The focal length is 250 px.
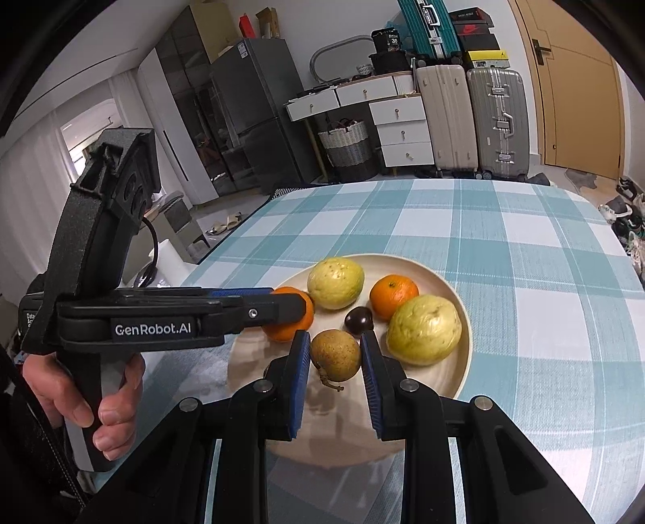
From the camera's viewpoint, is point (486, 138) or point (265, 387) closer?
point (265, 387)

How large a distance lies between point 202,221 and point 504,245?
280.7 centimetres

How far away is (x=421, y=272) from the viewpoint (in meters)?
0.220

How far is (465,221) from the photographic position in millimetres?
302

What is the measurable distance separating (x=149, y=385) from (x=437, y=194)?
530 mm

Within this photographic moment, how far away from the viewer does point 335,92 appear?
1373mm

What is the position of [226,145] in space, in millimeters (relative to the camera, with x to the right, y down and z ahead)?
(-1180, -1461, 2245)

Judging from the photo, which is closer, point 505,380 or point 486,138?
point 505,380

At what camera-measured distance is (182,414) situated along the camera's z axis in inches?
2.33

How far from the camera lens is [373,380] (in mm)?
85

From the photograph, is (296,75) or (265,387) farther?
(296,75)

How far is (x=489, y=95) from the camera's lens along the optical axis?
3.053 ft

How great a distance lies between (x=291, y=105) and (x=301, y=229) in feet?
5.592

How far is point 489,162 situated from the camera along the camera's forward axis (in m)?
1.240

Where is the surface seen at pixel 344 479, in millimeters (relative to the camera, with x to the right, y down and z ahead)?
(7, 136, 128)

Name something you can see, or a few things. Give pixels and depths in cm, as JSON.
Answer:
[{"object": "plate", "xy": [440, 377], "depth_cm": 15.9}]

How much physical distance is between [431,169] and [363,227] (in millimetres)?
1522

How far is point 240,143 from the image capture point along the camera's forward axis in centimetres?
198.7
